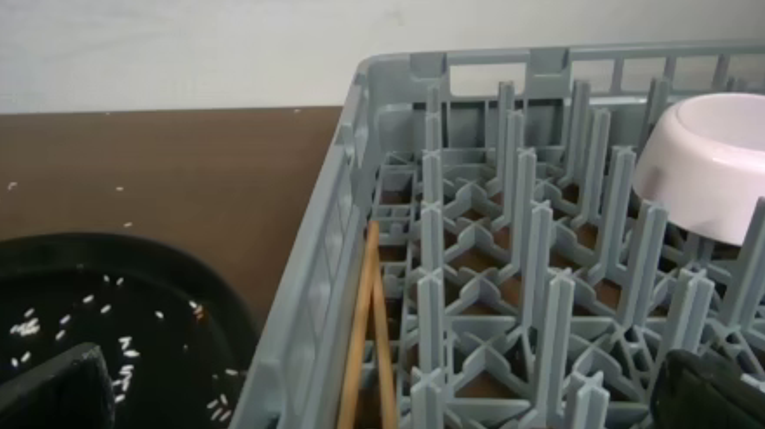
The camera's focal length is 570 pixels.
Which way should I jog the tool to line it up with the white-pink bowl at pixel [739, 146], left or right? right
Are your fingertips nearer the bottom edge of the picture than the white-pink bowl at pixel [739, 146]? yes
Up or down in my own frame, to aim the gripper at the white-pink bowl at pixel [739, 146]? down
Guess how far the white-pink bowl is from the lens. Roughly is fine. 301 mm
